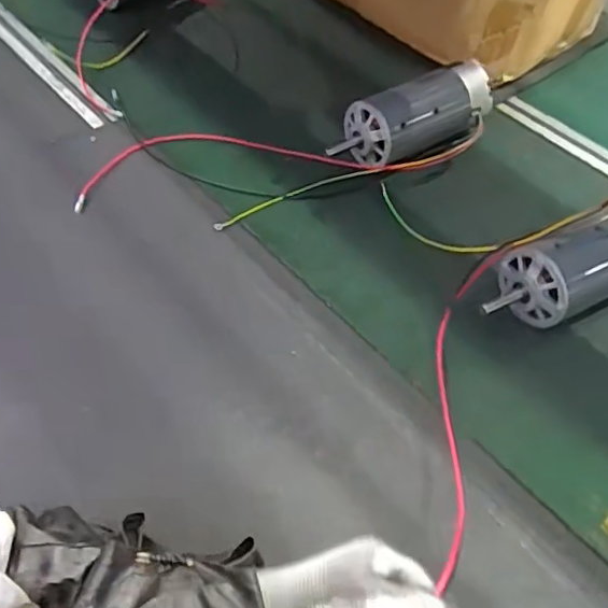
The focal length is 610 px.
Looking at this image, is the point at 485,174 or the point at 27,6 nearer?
the point at 485,174

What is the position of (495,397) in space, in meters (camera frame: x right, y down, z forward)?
(0.172, 0.085, 0.558)

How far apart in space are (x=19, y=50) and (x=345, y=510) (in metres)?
0.768

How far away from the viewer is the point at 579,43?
95.3 cm

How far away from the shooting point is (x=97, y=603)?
14.07 inches

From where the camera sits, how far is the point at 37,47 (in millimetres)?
836

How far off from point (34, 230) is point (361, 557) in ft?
1.523

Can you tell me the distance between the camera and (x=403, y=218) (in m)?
0.713

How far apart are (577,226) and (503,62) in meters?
0.343

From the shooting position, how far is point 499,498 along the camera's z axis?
0.500 metres

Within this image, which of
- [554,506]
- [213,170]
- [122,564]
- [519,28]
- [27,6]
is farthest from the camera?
[27,6]

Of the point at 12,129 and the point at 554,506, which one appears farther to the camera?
the point at 12,129

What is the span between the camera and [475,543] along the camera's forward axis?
46.7 cm

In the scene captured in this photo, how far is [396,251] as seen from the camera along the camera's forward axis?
25.54 inches

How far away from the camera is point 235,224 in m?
0.664

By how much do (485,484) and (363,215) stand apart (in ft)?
1.046

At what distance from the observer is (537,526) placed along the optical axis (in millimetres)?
490

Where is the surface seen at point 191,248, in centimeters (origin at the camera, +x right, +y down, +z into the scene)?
(-12.1, -6.0, 64.4)

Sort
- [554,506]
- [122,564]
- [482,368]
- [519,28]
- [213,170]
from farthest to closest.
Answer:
[519,28] > [213,170] > [482,368] > [554,506] > [122,564]

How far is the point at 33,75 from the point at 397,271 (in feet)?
1.868

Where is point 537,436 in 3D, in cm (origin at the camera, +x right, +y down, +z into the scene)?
(20.3, 11.6, 54.2)

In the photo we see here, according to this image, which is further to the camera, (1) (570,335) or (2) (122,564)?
(1) (570,335)

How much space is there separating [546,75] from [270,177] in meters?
0.479
